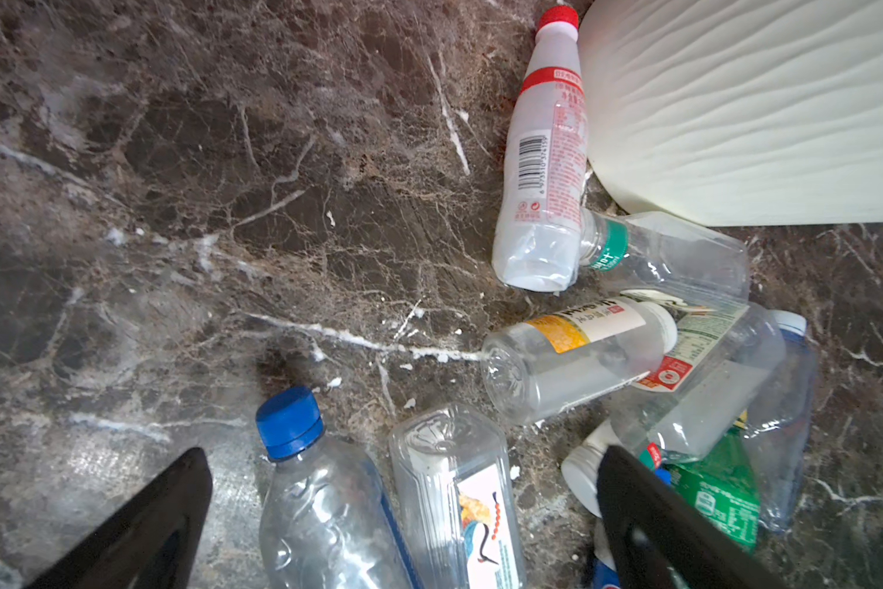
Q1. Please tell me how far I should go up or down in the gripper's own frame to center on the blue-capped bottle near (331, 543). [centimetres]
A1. It's 10.3 centimetres down in the gripper's frame.

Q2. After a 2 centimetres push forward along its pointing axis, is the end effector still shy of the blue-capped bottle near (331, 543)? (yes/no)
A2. yes

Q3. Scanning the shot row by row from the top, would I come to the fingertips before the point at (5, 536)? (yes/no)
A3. Yes.

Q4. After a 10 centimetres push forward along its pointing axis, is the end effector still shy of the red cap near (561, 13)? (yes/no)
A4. yes

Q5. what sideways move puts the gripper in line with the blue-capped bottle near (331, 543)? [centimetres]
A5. 3.1 centimetres left, more or less.

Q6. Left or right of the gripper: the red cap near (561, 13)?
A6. Right, no doubt.

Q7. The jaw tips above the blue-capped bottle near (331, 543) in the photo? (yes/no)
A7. Yes.

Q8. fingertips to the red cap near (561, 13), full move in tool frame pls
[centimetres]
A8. Shift 12.3 centimetres right, 9.9 centimetres up and 28.1 centimetres forward.

